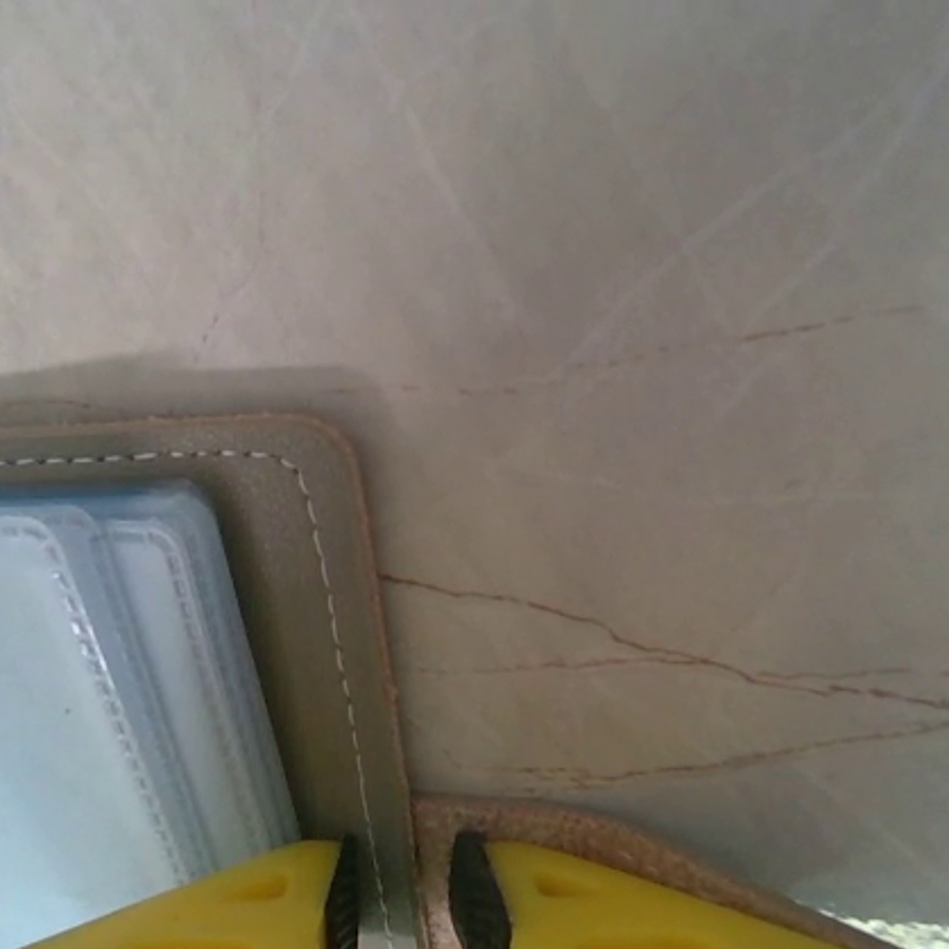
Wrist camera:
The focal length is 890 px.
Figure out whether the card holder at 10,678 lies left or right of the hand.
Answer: left
